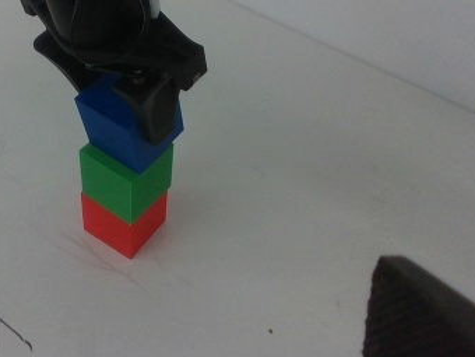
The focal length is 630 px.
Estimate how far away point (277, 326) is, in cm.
48.3
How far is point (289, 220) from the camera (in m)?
0.550
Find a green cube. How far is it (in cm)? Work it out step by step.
Pixel: (126, 191)
Edge pixels: (82, 183), (169, 185)
Apparent size = sqrt((169 - 82)**2 + (185 - 183)**2) = 87 px
True size ~ 6.7 cm
Depth = focal length * true size / apparent size = 630 * 6.7 / 87 = 48.5 cm
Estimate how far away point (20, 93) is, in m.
0.640
